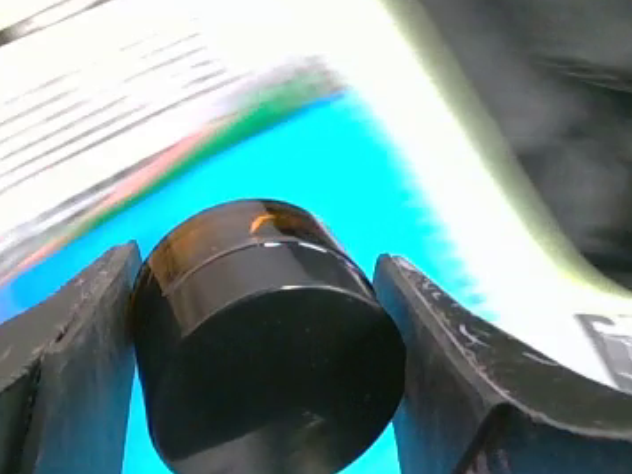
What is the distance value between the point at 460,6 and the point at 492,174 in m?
0.182

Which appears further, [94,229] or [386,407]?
[94,229]

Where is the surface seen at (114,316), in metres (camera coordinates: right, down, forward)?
(-0.032, 0.013, 0.110)

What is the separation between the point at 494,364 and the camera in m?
0.086

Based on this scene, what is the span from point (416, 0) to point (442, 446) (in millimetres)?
417

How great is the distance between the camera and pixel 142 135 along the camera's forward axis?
15.01 inches

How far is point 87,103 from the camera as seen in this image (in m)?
0.350

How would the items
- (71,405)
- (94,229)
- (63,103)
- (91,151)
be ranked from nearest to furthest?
(71,405) < (94,229) < (63,103) < (91,151)

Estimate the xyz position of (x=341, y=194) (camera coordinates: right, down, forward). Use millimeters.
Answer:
(12, -20, 328)

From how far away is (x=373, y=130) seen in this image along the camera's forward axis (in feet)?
1.100

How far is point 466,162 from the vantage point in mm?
340

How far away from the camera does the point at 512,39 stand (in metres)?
0.484

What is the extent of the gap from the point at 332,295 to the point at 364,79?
25.6 cm

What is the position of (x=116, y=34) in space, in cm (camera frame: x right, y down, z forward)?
(-9.5, -9.6, 31.7)

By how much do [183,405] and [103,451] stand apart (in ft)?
0.046

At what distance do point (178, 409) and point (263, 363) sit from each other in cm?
1.5

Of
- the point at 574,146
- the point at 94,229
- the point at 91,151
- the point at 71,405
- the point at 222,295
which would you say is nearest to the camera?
the point at 71,405

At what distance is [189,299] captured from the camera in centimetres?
11.1

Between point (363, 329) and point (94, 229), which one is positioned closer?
point (363, 329)

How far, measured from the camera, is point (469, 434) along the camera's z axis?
0.271 ft

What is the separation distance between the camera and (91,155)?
0.372 meters

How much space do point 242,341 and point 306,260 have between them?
0.017 m

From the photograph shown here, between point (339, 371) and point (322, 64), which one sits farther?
point (322, 64)
